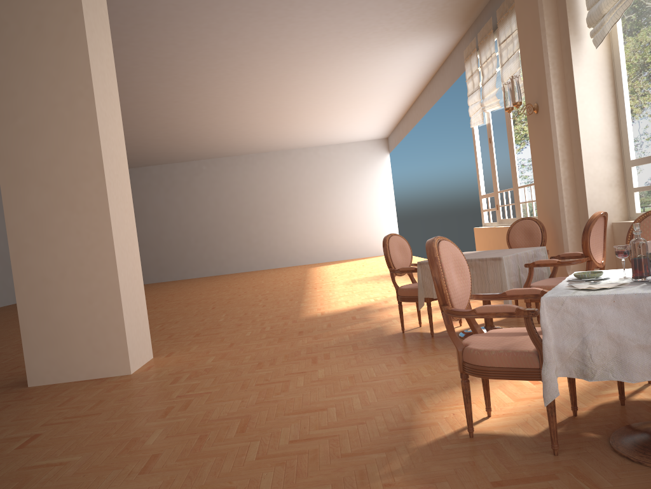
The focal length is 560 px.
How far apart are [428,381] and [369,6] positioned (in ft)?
19.2

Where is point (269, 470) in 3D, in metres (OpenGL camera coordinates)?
(-0.25, -0.97, -2.50)

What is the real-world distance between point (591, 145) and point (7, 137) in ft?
16.5

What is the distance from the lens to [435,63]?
10.9 m

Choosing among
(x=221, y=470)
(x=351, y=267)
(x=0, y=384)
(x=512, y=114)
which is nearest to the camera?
(x=221, y=470)

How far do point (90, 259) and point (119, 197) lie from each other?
25.0 inches

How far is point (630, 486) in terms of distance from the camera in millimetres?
1984

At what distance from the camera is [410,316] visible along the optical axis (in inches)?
243

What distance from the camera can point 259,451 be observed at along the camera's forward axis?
2.73m

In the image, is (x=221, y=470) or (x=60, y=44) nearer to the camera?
(x=221, y=470)

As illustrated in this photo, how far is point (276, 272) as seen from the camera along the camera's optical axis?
17.2 m

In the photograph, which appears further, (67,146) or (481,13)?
(481,13)

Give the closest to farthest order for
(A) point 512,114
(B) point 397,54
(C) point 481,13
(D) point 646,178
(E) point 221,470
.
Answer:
(E) point 221,470, (D) point 646,178, (A) point 512,114, (C) point 481,13, (B) point 397,54

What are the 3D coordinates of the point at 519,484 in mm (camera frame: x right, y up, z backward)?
(720, -864, -2090)

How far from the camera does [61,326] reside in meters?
4.85

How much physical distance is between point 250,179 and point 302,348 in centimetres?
1489

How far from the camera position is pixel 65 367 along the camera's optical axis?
4.86 metres

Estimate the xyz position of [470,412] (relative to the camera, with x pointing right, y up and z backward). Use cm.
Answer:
(66, -74, -257)

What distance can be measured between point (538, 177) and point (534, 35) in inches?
52.0

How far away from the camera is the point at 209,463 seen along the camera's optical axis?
8.70ft

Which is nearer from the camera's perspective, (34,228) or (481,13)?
(34,228)

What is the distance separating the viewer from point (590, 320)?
2.02 m

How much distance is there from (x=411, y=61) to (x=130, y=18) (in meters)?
5.36
